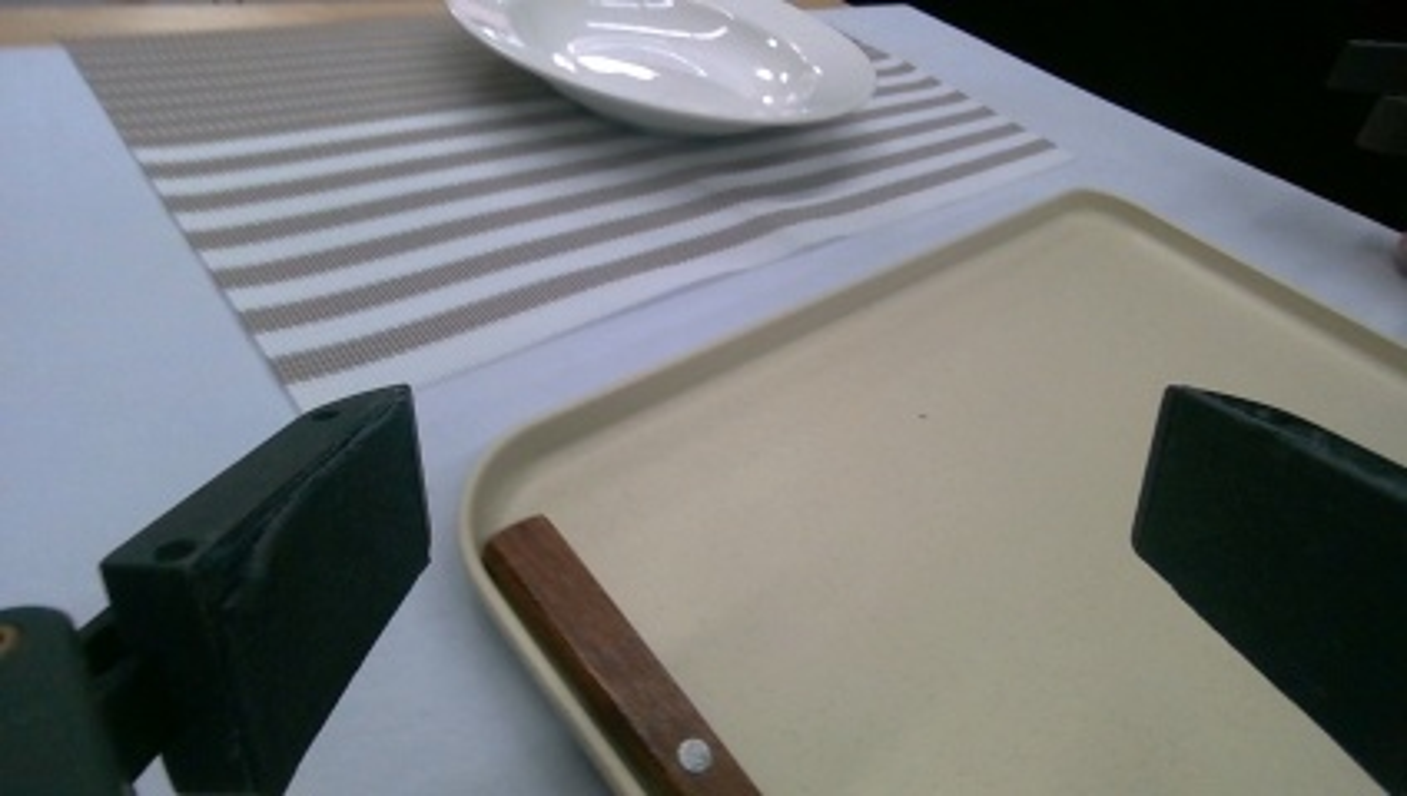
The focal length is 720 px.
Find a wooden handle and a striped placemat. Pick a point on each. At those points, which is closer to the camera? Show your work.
Wooden handle: at (638, 704), depth ≈ 13.4 cm
Striped placemat: at (423, 213), depth ≈ 25.7 cm
Comparison: 13.4 < 25.7
Answer: wooden handle
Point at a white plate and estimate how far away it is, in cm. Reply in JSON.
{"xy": [711, 67], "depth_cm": 40.0}
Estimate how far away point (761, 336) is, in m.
0.229
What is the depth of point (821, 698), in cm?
15.8
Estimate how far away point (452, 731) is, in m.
0.140
